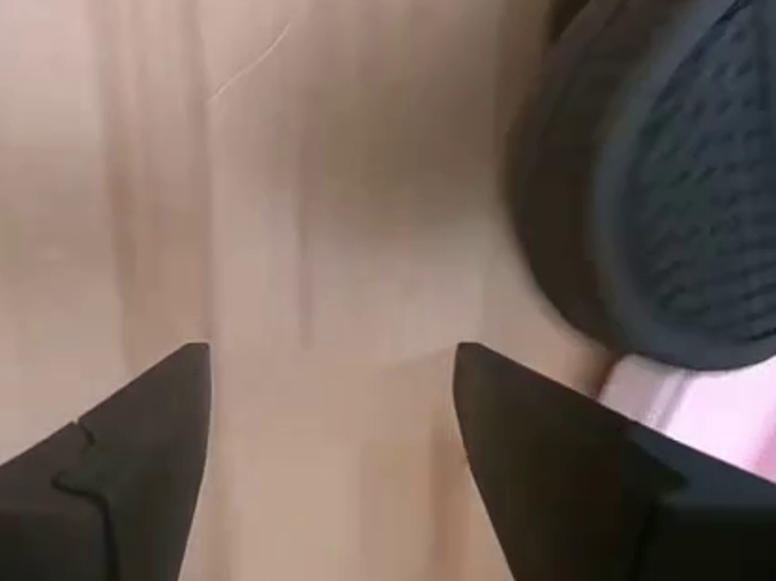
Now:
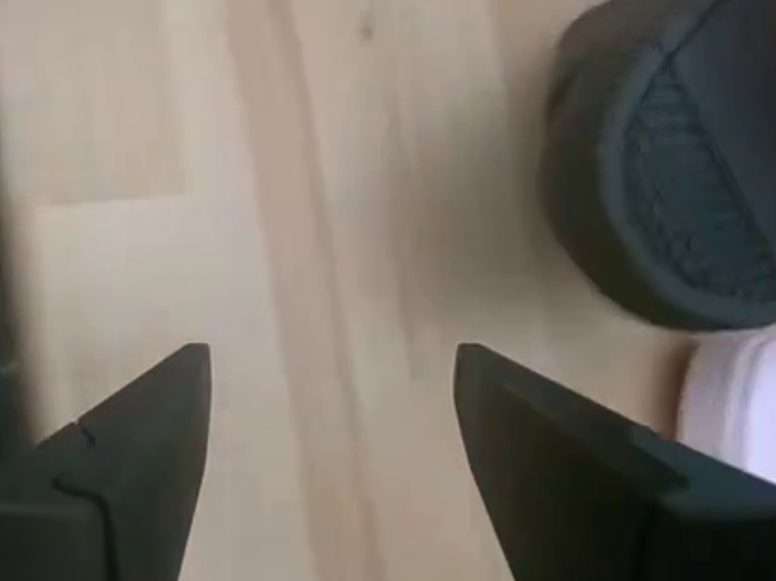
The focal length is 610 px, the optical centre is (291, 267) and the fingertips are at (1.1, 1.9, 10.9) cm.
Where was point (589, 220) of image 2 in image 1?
[560, 233]
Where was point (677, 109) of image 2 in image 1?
[745, 66]
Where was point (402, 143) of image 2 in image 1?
[338, 22]
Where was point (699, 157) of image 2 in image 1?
[747, 149]
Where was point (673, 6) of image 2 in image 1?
out of view
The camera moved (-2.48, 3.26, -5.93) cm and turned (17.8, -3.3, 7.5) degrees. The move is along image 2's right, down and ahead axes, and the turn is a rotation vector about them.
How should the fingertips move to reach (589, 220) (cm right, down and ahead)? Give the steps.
Match in image 1: (560, 233)
Lens distortion: small
Without the rotation = (560, 233) rotated by (-17.8, 3.3, -7.5) degrees = (616, 387)
Shift in y = 387 - 220 = 167 px
Pixels from centre = 387 - 267 = 120 px
Depth = (focal length * move down - pixels from centre * move ahead) / shift = (610 * 3.26 - 120 * (-5.93)) / 167 = (1988.6 - (-711.6)) / 167 = 2700.2 / 167 = 16.2 cm
Right of the camera = (x - centre x) * depth / focal length = (589 - 291) * 16.2 / 610 = 7.9 cm
Down from the camera = (y - centre y) * depth / focal length = (220 - 267) * 16.2 / 610 = -1.2 cm
Offset = (right, down, depth) - fingertips = (7.9, -1.2, 16.2) - (1.1, 1.9, 10.9) = (6.8, -3.1, 5.3) cm
Would closing now pinch that exact spot? no
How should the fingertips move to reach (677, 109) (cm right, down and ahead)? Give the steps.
Match in image 1: (745, 66)
Lens distortion: small
Without the rotation = (745, 66) rotated by (-17.8, 3.3, -7.5) degrees = (752, 200)
Shift in y = 200 - 109 = 91 px
Pixels from centre = 200 - 267 = -67 px
Depth = (focal length * move down - pixels from centre * move ahead) / shift = (610 * 3.26 - (-67) * (-5.93)) / 91 = (1988.6 - 397.31) / 91 = 1591.29 / 91 = 17.5 cm
Right of the camera = (x - centre x) * depth / focal length = (677 - 291) * 17.5 / 610 = 11.1 cm
Down from the camera = (y - centre y) * depth / focal length = (109 - 267) * 17.5 / 610 = -4.5 cm
Offset = (right, down, depth) - fingertips = (11.1, -4.5, 17.5) - (1.1, 1.9, 10.9) = (10.0, -6.4, 6.6) cm
Would closing now pinch that exact spot? no
